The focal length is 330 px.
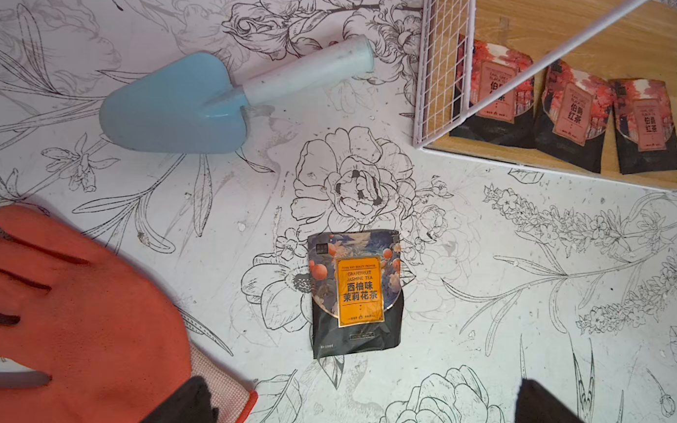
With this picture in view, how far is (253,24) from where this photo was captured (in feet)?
0.897

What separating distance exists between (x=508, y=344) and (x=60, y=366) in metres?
0.338

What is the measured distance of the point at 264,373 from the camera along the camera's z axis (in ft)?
0.842

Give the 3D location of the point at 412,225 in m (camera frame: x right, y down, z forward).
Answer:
(0.065, 0.012, 0.282)

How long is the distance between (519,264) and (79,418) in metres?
0.352

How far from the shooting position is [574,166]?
0.293m

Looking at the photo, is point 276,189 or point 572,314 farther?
point 572,314

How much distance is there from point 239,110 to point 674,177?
1.411 ft

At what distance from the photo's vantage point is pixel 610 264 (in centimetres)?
31.0

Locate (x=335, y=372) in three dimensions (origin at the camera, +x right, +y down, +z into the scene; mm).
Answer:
(-2, 121, 264)

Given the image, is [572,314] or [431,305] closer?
[431,305]

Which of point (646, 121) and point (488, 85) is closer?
point (488, 85)

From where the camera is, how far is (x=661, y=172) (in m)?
0.310

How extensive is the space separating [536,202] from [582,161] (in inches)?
2.24

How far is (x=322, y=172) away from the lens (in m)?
0.274

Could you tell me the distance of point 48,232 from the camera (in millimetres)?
236

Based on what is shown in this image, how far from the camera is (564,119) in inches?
11.52

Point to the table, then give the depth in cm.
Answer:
(470, 329), 28.4 cm
